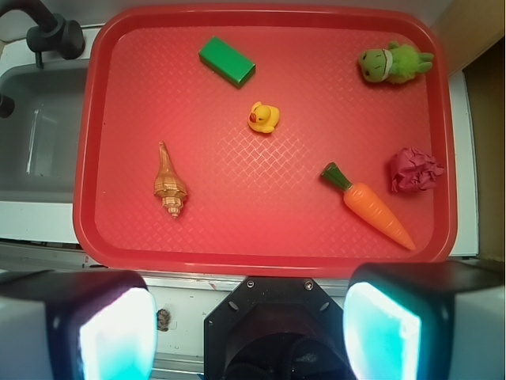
(1) I'd like to know the distance between the brown shell at (169,186) and the green block at (217,55).
Solution: 16.3 cm
(2) open gripper how much for the yellow rubber duck at (264,116)?
Solution: 3.1 cm
(3) 6 cm: is the green block at (217,55) wider than that? Answer yes or no.
Solution: no
(4) How much distance separates the camera from the green block at (217,55)?
Solution: 30.0 cm
(5) distance camera the brown shell at (169,186)
Solution: 27.4 cm
